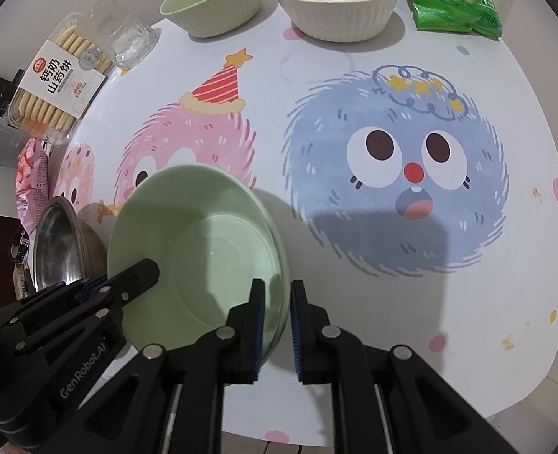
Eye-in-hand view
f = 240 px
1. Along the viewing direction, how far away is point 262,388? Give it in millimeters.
Roughly 148 mm
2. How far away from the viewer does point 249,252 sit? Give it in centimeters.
Roughly 14.9 cm
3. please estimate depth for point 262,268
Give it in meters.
Roughly 0.146 m
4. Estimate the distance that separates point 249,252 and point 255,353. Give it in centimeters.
Roughly 8.4 cm
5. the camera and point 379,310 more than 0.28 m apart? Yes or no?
No
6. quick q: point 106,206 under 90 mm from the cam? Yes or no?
No
